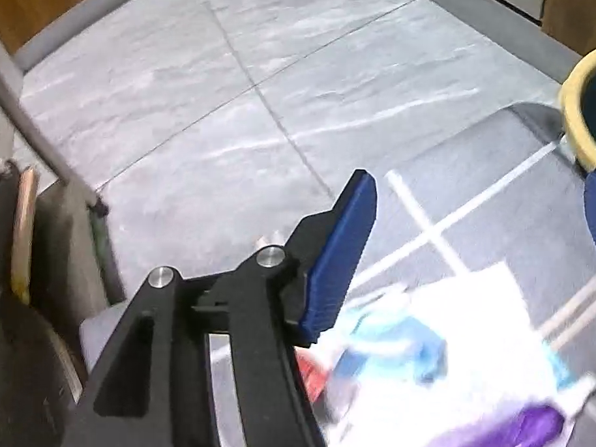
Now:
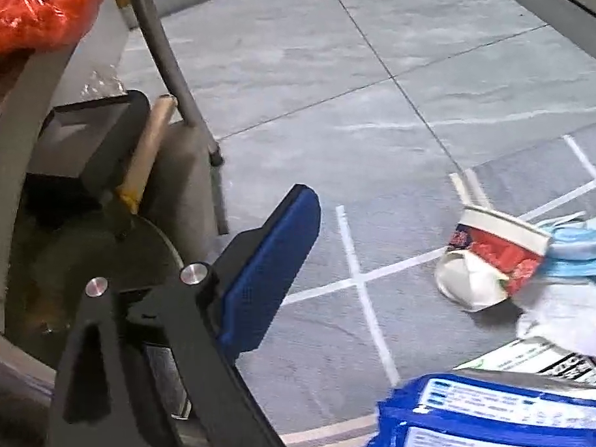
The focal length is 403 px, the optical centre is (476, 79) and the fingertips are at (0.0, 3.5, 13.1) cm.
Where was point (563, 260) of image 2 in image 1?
[371, 359]
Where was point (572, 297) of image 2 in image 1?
[386, 403]
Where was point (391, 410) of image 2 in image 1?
out of view
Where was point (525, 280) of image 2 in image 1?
[318, 393]
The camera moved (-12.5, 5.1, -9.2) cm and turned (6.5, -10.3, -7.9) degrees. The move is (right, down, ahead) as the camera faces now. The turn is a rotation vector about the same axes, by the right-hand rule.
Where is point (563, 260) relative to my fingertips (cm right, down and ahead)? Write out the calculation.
In image 1: (371, 359)
Lens distortion: too large to triangulate
Depth ≈ 28.5 cm
Right of the camera ≈ 6.7 cm
Down from the camera ≈ 14.1 cm
From the fingertips = (right, down, depth) - fingertips = (6.7, 14.1, 28.5) - (0.0, 3.5, 13.1) = (6.7, 10.6, 15.4) cm
Would the fingertips close on that exact spot? no
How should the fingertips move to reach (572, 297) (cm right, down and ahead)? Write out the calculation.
In image 1: (386, 403)
Lens distortion: too large to triangulate
Depth ≈ 26.5 cm
Right of the camera ≈ 7.3 cm
Down from the camera ≈ 16.5 cm
From the fingertips = (right, down, depth) - fingertips = (7.3, 16.5, 26.5) - (0.0, 3.5, 13.1) = (7.3, 13.0, 13.4) cm
Would the fingertips close on that exact spot? no
